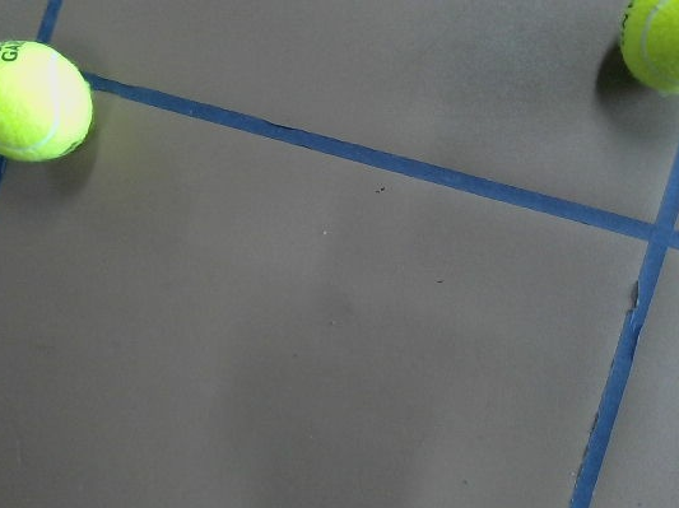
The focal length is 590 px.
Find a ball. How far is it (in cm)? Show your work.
Position in the image: (26, 101)
Edge pixels: (25, 41), (25, 159)
Apparent size = 159 − 41 = 118 px
Physical size ≈ 6.4 cm
Depth = focal length × physical size ÷ apparent size = 590 × 6.4 ÷ 118 = 32.0 cm
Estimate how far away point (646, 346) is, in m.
0.328
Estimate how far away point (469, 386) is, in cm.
33.8
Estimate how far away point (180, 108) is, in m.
0.370
